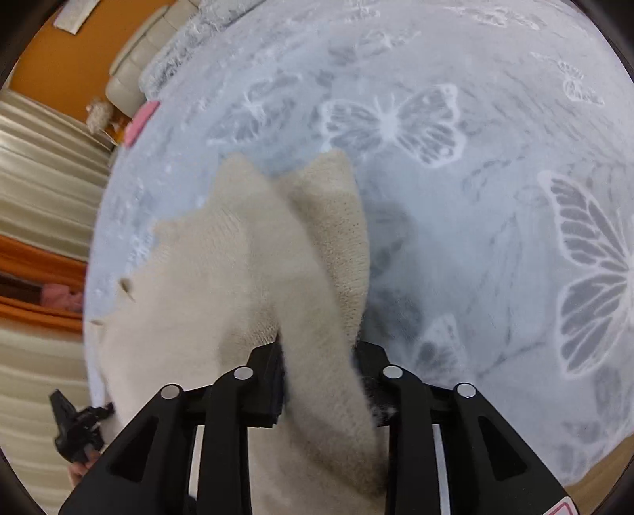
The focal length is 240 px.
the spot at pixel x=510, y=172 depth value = 10.1 centimetres
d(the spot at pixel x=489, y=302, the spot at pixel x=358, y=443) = 8.7 centimetres
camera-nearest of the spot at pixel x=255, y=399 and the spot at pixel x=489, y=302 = the spot at pixel x=255, y=399
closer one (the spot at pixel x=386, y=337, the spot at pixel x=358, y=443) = the spot at pixel x=358, y=443
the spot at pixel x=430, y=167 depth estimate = 12.6 centimetres
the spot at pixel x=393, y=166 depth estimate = 13.8 centimetres
